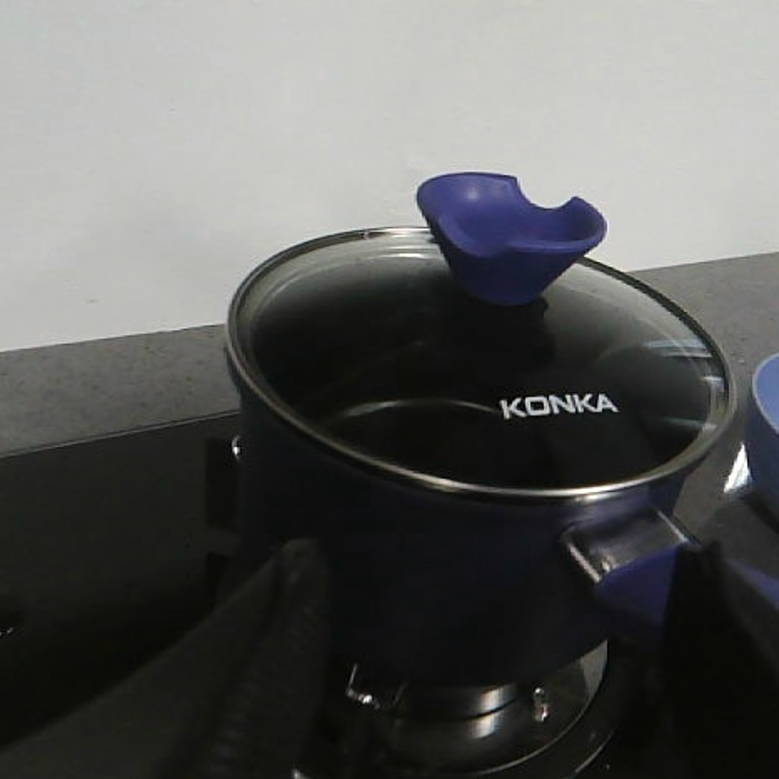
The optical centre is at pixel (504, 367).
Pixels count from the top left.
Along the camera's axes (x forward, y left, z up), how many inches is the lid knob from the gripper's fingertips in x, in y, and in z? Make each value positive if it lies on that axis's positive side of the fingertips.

(4.8, 0.0, 2.7)

